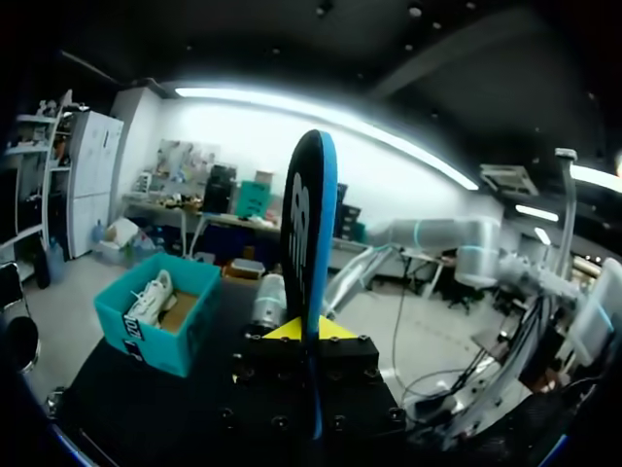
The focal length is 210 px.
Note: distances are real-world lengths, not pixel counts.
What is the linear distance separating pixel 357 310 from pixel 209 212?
2295mm

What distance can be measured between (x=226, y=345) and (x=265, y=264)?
2319 mm

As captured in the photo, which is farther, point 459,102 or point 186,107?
point 186,107

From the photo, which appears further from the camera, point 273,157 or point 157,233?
point 273,157

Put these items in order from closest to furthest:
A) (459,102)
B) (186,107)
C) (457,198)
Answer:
1. (459,102)
2. (186,107)
3. (457,198)

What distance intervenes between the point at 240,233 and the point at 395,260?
281.5 cm

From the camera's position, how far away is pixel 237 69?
2147 mm

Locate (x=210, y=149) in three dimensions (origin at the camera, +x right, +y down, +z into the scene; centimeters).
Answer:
(-158.0, -138.8, 270.2)

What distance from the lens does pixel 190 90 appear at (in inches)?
79.88

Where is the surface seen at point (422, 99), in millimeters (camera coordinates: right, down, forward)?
(1728, -2175, 2329)

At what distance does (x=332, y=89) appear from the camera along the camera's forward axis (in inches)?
97.98

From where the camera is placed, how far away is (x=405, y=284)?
12.402 feet

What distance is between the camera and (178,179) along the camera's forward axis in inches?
105.41

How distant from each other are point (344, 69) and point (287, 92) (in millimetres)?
938

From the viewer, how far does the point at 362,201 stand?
3304 millimetres

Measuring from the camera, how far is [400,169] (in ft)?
10.85

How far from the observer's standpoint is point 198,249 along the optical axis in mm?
2594
